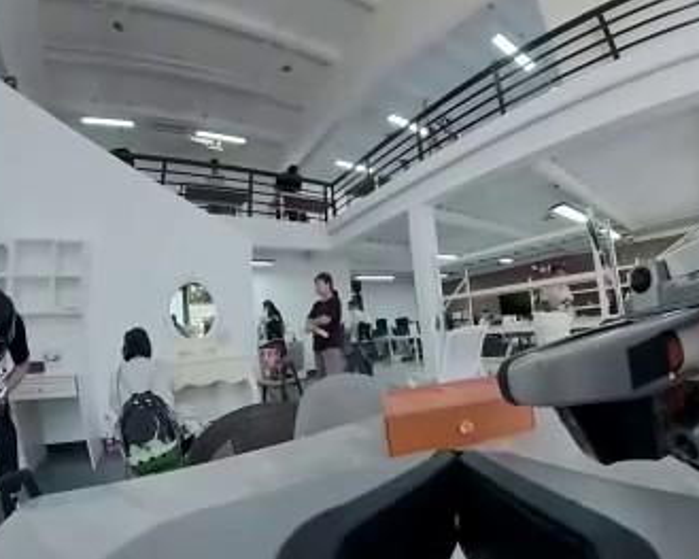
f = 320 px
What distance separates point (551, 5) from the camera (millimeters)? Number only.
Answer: 2432
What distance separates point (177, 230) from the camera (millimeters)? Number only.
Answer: 3427
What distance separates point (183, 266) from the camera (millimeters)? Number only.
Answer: 3407
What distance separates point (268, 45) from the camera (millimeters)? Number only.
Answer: 5510
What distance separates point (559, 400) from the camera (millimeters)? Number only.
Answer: 115
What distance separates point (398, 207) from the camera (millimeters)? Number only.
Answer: 4222
